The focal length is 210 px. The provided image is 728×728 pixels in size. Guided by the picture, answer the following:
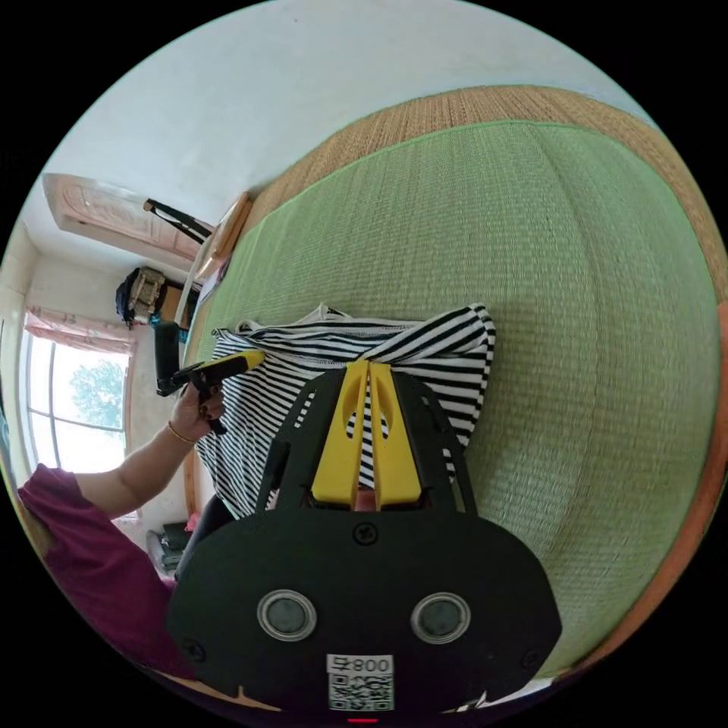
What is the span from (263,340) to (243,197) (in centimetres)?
100.1

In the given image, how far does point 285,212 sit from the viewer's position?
51.4 centimetres

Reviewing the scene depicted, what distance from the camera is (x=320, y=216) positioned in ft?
1.29

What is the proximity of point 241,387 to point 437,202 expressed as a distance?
49.9cm

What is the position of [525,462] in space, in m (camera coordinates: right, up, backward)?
(0.137, -0.078, -0.142)

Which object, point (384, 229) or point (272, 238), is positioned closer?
point (384, 229)

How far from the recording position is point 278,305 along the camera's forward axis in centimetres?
41.2

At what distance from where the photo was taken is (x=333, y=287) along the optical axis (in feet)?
1.05

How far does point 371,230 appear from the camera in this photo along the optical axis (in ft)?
0.97

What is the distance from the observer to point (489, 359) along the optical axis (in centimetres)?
15.9

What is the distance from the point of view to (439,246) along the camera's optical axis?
224 mm

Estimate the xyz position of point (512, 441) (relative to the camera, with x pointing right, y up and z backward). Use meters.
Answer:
(0.126, -0.062, -0.153)

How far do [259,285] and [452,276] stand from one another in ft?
1.60

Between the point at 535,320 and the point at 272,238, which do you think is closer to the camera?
the point at 535,320

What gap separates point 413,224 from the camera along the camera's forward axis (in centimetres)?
25.1

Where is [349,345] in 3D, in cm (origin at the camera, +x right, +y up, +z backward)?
(-2.1, 3.1, -26.2)

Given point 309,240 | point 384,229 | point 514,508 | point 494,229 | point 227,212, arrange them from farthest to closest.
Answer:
point 227,212, point 309,240, point 384,229, point 494,229, point 514,508

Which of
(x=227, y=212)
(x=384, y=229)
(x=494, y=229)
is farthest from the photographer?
(x=227, y=212)

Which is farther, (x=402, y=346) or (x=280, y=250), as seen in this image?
(x=280, y=250)

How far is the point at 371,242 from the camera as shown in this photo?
0.954 feet

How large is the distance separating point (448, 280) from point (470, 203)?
0.403 feet

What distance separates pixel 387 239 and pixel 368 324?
0.14 metres

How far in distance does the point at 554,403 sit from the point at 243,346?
0.54m
